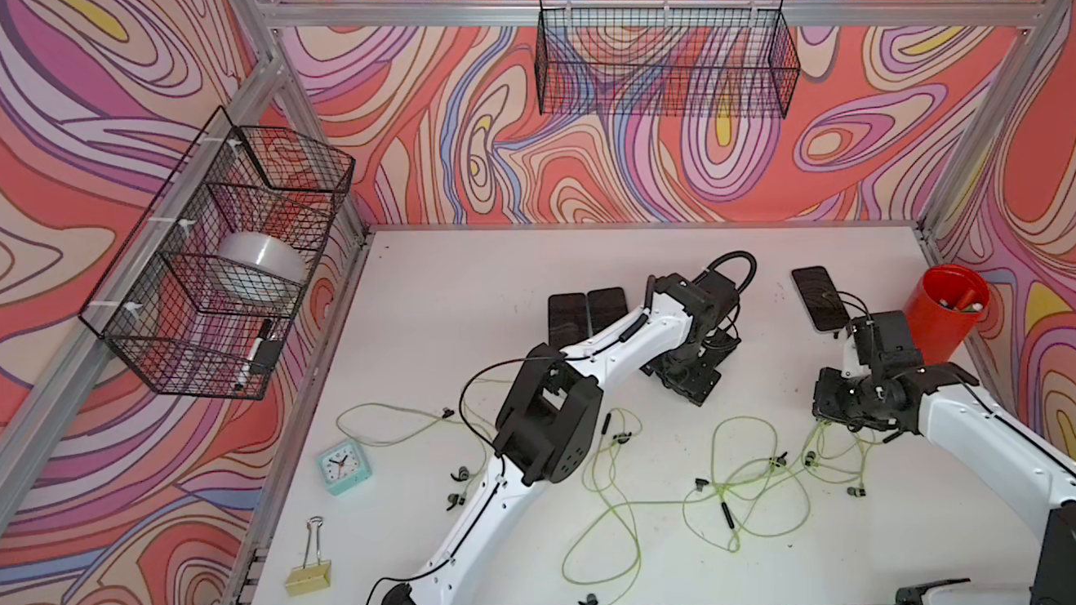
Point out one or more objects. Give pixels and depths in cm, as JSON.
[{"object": "small teal alarm clock", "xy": [346, 464], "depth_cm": 89.3}]
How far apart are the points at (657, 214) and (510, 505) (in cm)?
75.0
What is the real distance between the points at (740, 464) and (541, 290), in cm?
46.8
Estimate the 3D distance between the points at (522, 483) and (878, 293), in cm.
78.0
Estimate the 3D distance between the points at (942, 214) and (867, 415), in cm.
66.3
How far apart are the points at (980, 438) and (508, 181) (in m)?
0.91
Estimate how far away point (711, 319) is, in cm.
77.9
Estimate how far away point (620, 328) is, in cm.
68.6
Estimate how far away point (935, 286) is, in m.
0.96
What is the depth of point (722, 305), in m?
0.85
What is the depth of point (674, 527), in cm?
85.6
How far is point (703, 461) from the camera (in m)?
0.91
